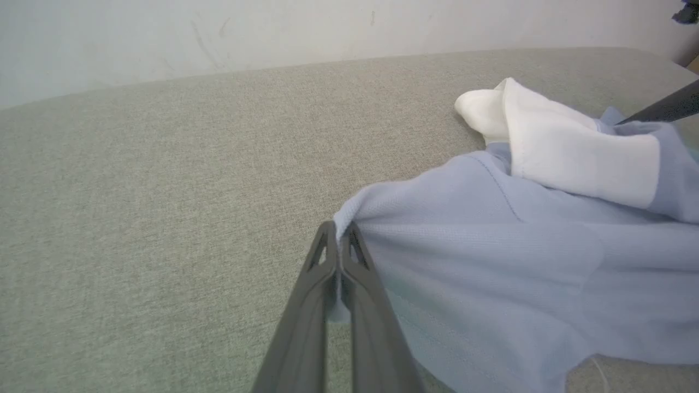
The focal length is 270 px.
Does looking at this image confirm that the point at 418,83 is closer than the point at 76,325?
No

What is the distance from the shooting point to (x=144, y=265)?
0.145 metres

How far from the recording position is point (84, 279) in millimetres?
139

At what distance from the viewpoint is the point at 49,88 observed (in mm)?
370

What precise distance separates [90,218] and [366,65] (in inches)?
11.05

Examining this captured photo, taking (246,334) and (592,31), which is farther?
(592,31)

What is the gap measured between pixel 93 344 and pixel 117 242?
5.5 cm

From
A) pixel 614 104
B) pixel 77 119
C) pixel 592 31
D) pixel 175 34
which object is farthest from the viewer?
pixel 592 31

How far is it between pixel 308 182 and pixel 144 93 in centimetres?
20.8

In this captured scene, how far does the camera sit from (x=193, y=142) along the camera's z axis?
0.679ft

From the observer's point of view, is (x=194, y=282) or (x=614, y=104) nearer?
(x=194, y=282)

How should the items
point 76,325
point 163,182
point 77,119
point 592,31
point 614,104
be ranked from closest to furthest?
point 76,325
point 163,182
point 77,119
point 614,104
point 592,31

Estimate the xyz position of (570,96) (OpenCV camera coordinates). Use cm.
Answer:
(24.1, -10.0, 27.7)

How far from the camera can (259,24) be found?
15.21 inches

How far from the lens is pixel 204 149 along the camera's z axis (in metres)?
0.202

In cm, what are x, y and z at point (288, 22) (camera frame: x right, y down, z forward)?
(-8.6, -24.9, 39.3)

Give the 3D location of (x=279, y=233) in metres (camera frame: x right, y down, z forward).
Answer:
(-0.039, 0.026, 0.157)

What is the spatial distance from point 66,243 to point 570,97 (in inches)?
17.52

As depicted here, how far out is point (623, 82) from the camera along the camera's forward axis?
31.8cm

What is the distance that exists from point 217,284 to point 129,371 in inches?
1.99

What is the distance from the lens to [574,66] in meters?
0.340

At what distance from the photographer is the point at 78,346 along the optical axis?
0.120m

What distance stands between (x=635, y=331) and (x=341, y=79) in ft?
0.929
